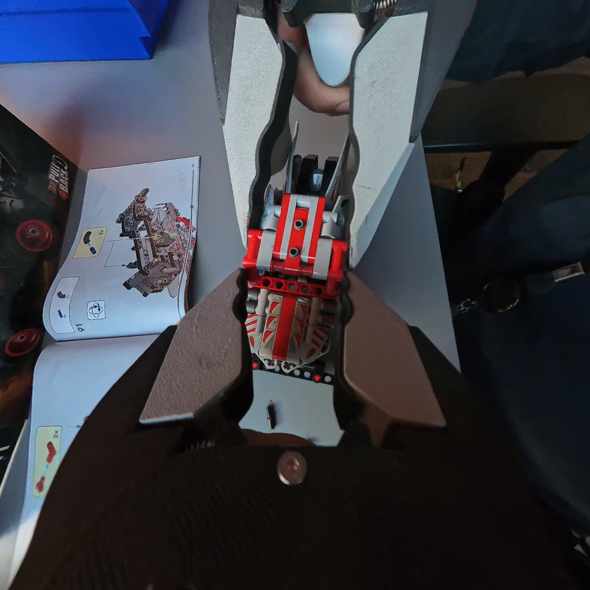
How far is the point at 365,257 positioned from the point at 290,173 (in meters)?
0.106

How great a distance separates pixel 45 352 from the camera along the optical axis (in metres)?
0.212

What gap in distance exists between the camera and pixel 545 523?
24.1 centimetres

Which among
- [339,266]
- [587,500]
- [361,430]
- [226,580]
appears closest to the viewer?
[226,580]

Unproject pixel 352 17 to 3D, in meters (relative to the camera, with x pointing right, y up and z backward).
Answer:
(0.025, 0.122, -0.109)

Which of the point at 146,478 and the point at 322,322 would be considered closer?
the point at 146,478

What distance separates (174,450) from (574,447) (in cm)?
26.0

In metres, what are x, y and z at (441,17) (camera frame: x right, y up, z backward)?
(0.052, 0.099, -0.088)

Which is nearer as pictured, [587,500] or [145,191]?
[587,500]

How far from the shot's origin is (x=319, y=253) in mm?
135

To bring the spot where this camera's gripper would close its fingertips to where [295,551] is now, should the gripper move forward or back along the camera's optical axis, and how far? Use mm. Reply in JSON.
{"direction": "back", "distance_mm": 112}

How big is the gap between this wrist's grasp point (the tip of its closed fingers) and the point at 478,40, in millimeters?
228

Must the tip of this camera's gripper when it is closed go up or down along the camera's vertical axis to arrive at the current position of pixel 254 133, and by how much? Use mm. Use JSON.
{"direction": "up", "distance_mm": 63}

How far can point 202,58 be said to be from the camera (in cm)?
30.8

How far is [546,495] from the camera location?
0.678ft

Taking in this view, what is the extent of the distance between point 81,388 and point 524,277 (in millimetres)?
361

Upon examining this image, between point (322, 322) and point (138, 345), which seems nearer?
point (322, 322)

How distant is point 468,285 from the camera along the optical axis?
243 mm

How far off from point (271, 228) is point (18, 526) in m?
0.298

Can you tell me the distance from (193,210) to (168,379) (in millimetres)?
221

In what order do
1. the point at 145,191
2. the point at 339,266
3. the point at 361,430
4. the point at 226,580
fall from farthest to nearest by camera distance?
the point at 145,191 > the point at 339,266 > the point at 361,430 > the point at 226,580

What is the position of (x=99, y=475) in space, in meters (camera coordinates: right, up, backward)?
(-0.041, -0.038, -0.052)

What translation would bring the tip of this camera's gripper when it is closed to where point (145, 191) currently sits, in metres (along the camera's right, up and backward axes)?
(-0.159, 0.095, -0.111)

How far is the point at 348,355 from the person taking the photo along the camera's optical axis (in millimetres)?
80

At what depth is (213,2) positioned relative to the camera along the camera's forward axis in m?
0.105

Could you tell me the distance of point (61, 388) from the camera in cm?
20.1

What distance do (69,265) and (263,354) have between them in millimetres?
226
